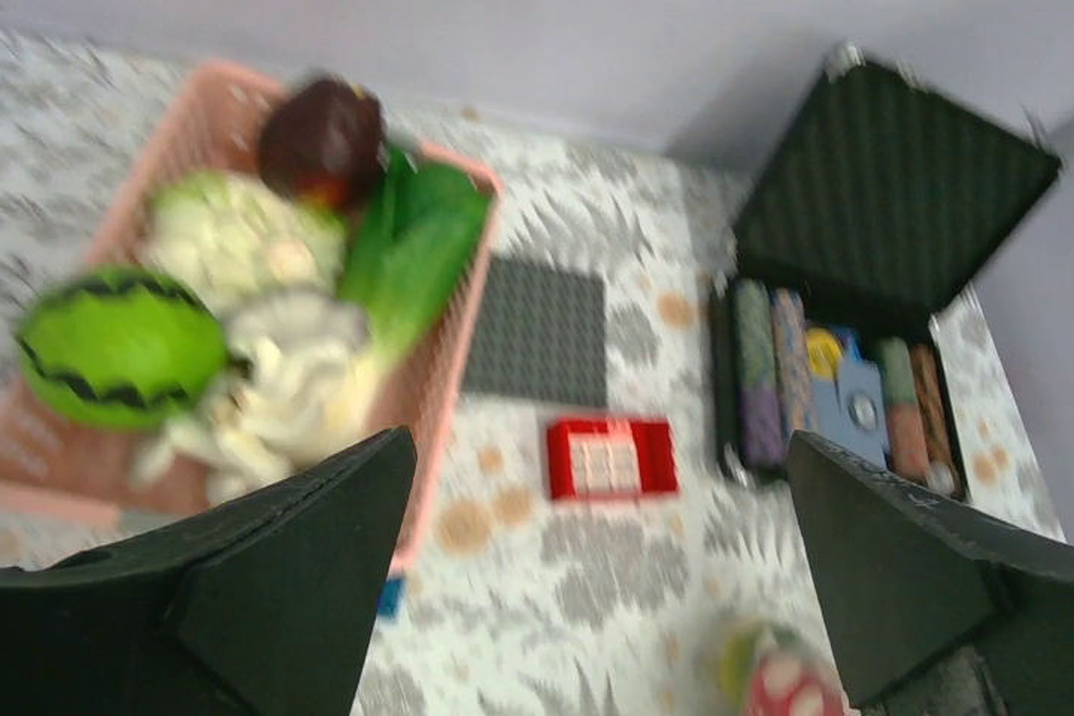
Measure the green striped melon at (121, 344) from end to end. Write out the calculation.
Actual size ~ 7.8 cm
Edges: (66, 417), (172, 278)
Size in the image = sqrt((172 - 66)**2 + (417 - 278)**2) = 175 px
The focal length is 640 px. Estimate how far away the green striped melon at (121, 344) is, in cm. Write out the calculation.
Depth = focal length * actual size / size in the image = 640 * 7.8 / 175 = 28.5 cm
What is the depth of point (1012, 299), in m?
0.86
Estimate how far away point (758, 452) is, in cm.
54.9
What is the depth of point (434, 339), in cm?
49.8
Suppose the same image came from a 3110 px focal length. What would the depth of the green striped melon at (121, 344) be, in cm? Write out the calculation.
Depth = focal length * actual size / size in the image = 3110 * 7.8 / 175 = 138.6 cm
